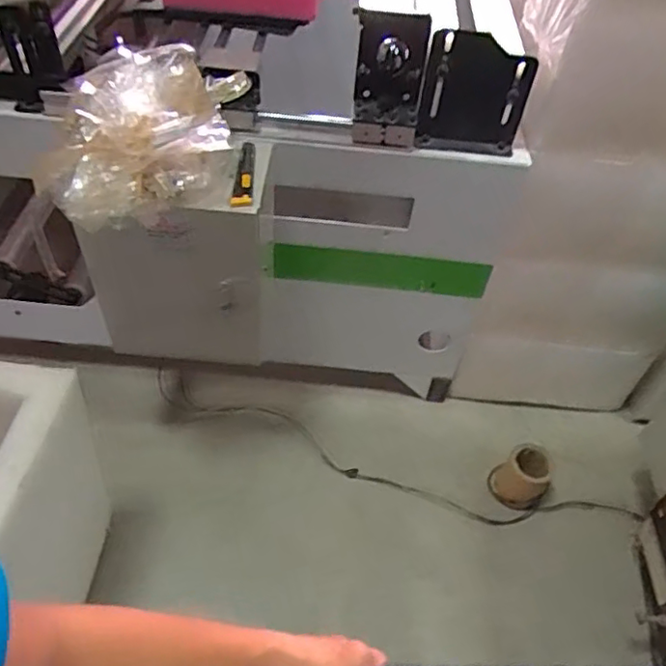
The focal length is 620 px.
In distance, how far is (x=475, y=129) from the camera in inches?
42.42

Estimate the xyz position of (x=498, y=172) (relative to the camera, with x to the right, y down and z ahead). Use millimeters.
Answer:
(292, -283, 1085)

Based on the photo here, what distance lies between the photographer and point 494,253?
1240 mm

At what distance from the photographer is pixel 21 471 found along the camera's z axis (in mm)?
853

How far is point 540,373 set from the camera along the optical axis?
152.0cm

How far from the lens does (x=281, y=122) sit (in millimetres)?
1065

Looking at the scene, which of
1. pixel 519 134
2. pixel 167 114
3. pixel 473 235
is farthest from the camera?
pixel 473 235

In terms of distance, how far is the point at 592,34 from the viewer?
95.0 centimetres

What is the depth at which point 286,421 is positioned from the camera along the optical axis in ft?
4.936

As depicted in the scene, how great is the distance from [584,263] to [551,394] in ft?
1.460

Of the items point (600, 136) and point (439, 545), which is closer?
point (600, 136)

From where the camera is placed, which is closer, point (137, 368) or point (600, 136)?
point (600, 136)

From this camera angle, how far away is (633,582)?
1291 mm

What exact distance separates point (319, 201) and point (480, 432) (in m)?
0.739

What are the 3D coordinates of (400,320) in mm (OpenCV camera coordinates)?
(154, -28, 1408)

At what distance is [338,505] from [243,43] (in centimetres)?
98.9

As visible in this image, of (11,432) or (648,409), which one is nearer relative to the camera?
(11,432)

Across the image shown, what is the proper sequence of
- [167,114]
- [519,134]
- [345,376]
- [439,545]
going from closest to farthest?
[167,114] < [519,134] < [439,545] < [345,376]

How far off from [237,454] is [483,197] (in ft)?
2.668

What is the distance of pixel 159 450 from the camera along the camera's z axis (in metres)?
1.450

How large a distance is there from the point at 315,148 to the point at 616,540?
41.43 inches

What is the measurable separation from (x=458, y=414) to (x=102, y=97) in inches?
43.47

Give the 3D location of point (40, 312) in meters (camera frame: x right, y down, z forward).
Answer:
(-0.706, -0.050, 1.482)
